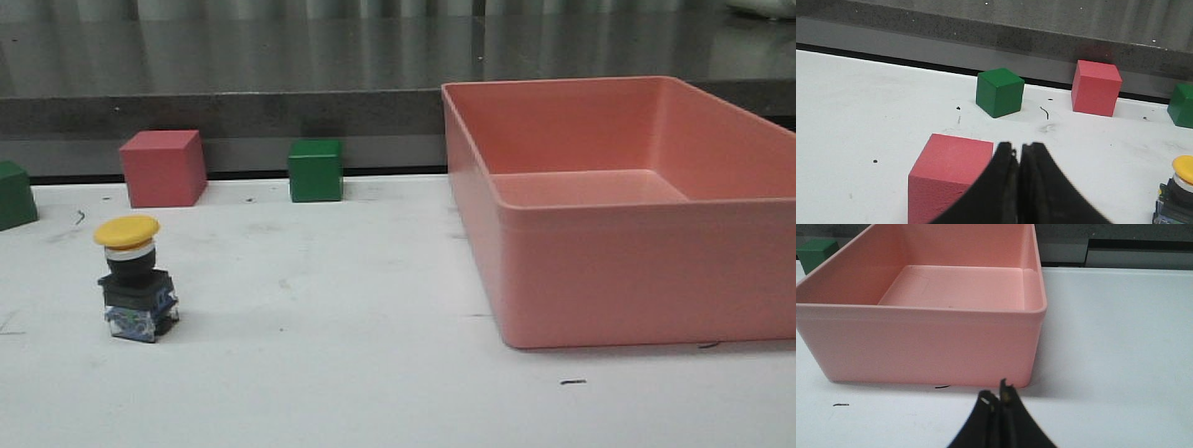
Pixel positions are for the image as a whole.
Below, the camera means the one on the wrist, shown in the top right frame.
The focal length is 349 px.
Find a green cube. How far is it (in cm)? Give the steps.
Position in the image: (999, 92)
Edges: (1000, 68), (1000, 116)
Apparent size = 116 − 68 = 48 px
Actual size ≈ 6.9 cm
Depth = focal length × actual size / apparent size = 349 × 6.9 / 48 = 50.2 cm
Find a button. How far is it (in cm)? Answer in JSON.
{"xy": [1185, 200], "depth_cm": 31.0}
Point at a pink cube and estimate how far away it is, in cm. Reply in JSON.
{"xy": [948, 178], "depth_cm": 27.4}
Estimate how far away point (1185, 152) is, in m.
0.467
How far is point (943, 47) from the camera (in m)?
0.576
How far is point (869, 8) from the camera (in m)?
0.552
